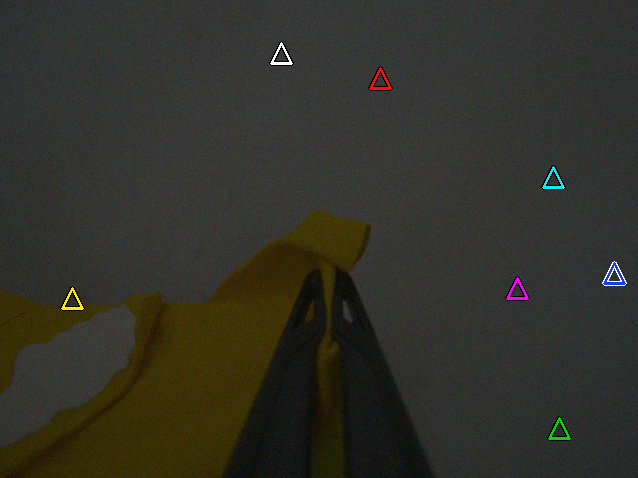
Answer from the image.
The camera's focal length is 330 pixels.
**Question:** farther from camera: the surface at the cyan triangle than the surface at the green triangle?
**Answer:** no

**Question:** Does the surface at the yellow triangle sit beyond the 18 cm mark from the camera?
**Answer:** yes

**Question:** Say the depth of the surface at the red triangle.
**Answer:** approx. 29.0 cm

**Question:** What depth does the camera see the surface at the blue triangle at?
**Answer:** approx. 30.0 cm

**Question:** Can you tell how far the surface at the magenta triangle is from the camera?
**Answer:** approx. 32.0 cm

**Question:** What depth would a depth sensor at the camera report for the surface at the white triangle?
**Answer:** approx. 29.5 cm

